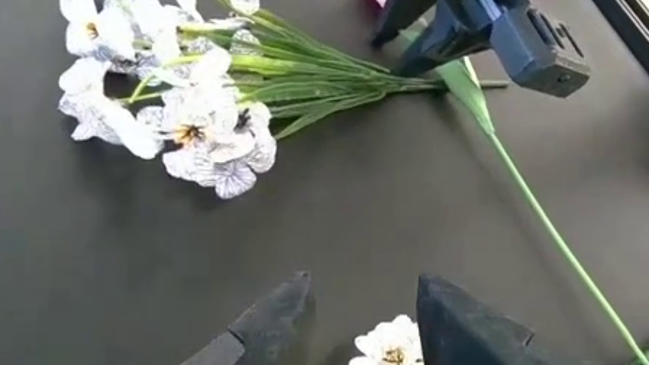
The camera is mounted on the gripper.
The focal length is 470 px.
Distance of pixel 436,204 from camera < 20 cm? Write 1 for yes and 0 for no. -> 0
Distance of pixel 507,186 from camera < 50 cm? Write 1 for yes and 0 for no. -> 1
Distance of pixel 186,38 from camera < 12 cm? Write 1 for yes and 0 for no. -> 0
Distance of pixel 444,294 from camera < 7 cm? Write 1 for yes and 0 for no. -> 0
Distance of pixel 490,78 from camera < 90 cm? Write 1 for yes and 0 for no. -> 1
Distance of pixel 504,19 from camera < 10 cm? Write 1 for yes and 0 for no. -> 0
